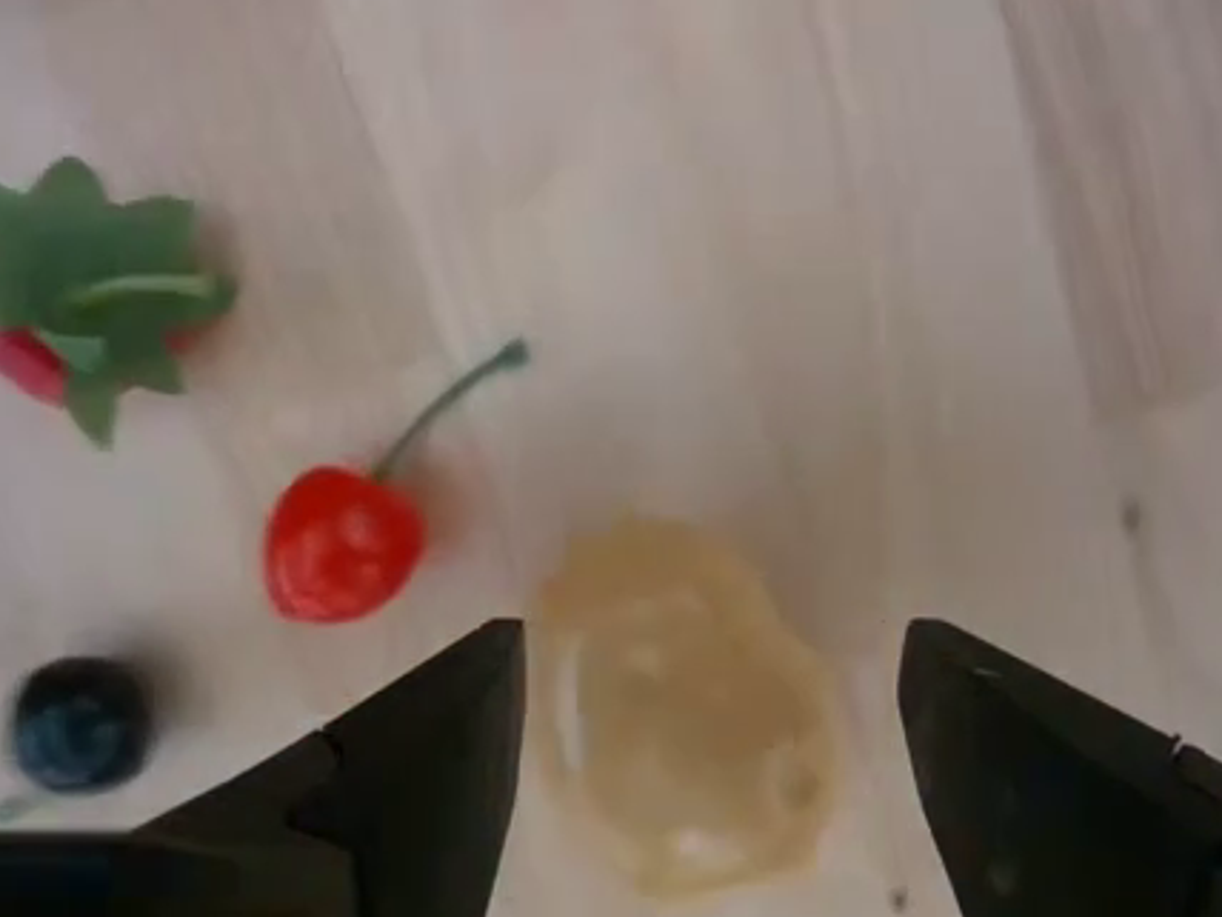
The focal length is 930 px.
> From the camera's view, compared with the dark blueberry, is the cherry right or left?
Right
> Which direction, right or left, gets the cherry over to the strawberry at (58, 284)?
Left
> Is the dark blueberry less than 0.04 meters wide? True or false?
True
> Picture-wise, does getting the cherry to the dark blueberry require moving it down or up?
Down
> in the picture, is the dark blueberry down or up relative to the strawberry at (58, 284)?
Down
